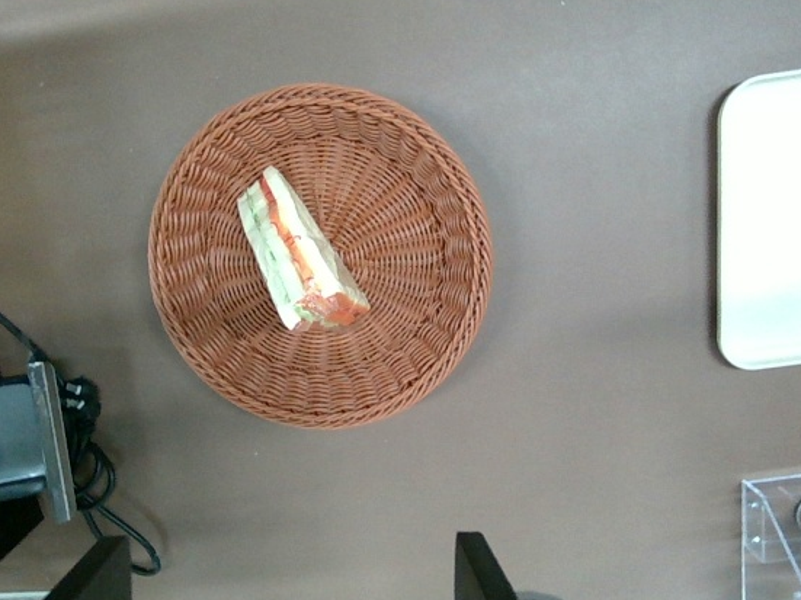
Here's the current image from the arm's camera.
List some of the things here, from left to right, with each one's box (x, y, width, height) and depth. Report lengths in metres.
brown wicker basket: [148, 84, 345, 345]; 0.506 m
wrapped sandwich: [237, 167, 132, 163]; 0.414 m

